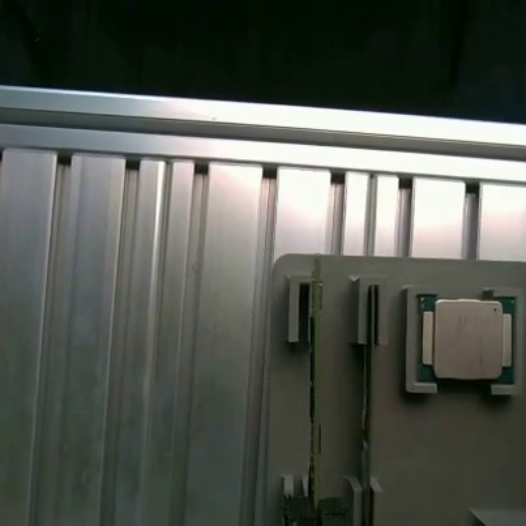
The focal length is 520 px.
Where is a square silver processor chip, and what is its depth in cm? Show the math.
Position in the image: (466, 325)
Edges: (468, 300), (468, 379)
Size in the image = 379 − 300 = 79 px
Physical size ≈ 4.2 cm
Depth = focal length × physical size / size in the image = 520 × 4.2 / 79 = 27.6 cm
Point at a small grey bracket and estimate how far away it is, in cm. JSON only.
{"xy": [367, 286], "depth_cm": 26.4}
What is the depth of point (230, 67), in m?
1.167
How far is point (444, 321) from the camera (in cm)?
27.3
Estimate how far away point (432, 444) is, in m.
0.284
